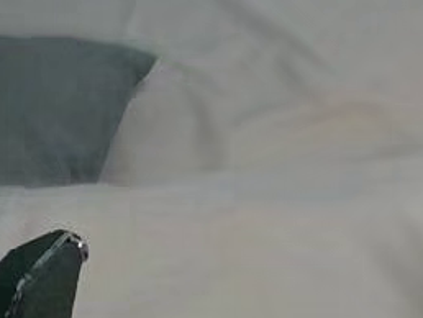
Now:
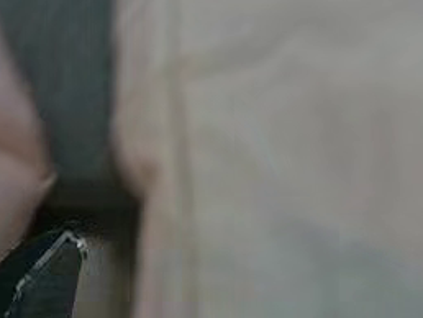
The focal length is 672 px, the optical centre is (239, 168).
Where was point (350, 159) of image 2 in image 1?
out of view
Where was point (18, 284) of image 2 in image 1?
on the gripper
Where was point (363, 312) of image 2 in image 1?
out of view
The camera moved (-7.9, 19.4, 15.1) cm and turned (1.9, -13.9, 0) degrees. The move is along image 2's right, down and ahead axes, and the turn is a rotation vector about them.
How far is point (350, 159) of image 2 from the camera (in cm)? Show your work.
Same point in image 1: out of view, so can't triangulate
Depth ≈ 13.0 cm
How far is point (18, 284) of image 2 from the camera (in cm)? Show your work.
Same point in image 1: it moves with the camera, so can't triangulate
Depth ≈ 8.8 cm
